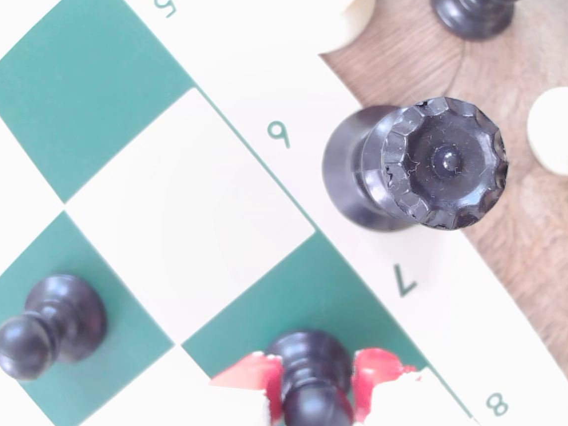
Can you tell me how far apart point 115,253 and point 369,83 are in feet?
0.205

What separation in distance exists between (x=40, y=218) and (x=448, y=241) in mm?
85

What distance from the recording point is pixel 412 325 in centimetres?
12.3

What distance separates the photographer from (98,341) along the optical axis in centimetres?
12.1

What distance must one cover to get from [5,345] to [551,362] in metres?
0.113

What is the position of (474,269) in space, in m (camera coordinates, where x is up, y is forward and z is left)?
(-0.012, 0.122, -0.040)

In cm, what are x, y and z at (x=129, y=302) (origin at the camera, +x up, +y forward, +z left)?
(-1.8, 12.2, 3.2)

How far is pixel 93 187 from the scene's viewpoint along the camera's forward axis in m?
0.121

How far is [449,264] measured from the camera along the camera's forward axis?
12.2cm

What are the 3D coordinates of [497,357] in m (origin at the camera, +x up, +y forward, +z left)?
(-0.031, 0.123, -0.046)

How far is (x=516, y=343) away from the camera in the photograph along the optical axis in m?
0.123

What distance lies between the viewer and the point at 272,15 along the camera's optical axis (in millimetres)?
120

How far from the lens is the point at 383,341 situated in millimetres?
123

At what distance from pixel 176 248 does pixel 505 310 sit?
70 mm

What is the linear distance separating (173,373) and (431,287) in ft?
0.185

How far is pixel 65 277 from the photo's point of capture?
119mm

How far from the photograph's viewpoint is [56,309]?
112 millimetres

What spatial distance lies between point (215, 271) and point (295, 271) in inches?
0.63
